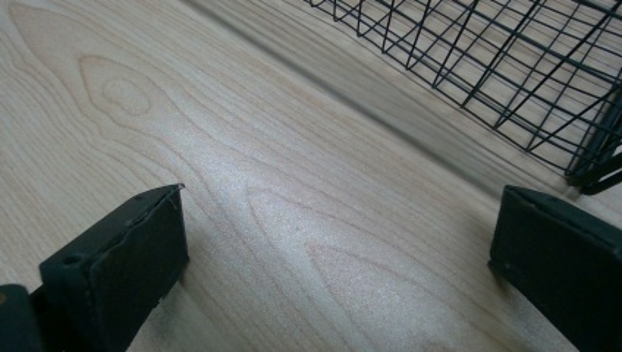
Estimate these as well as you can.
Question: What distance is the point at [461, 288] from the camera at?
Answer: 0.092 m.

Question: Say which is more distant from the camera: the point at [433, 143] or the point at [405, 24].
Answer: The point at [405, 24].

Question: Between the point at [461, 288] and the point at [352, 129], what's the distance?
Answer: 0.062 m.

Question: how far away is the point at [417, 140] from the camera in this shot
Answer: 0.114 m.

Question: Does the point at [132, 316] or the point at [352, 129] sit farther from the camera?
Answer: The point at [352, 129].

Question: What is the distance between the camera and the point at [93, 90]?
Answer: 0.127 m.

